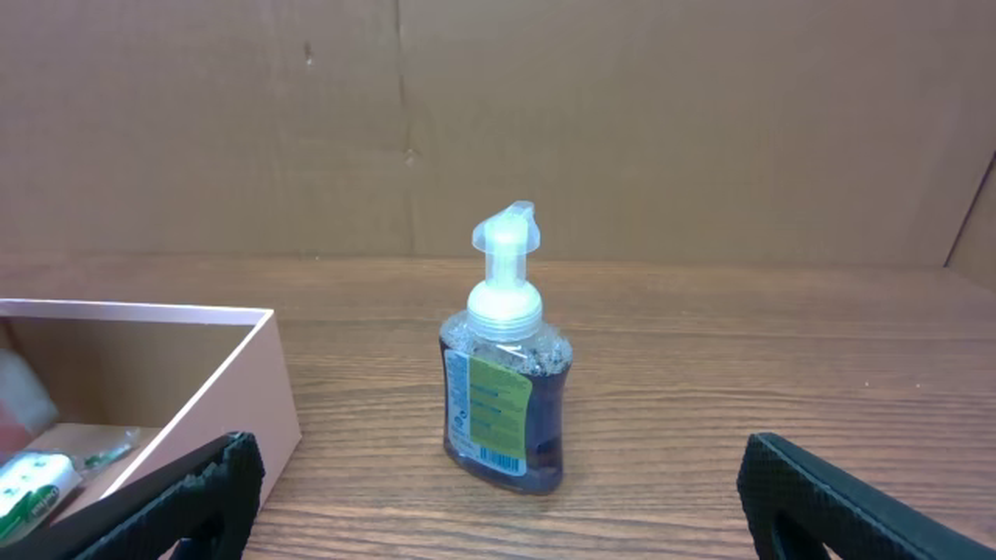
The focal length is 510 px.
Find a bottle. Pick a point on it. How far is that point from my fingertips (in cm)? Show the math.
Where the fingertips would meet: pixel (492, 463), depth ≈ 9.5 cm
Bottle: pixel (506, 352), depth ≈ 27.6 cm
Forward = object depth − fingertip depth = 27.6 − 9.5 = 18.1 cm
Right of the fingertips ≈ 0.7 cm
Down from the fingertips ≈ 0.6 cm
Straight-line distance = √(forward² + right² + down²) = √(18.1² + 0.7² + 0.6²) = 18.1 cm
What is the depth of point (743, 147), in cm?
56.8
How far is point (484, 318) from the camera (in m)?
0.277
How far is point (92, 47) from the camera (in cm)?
53.9
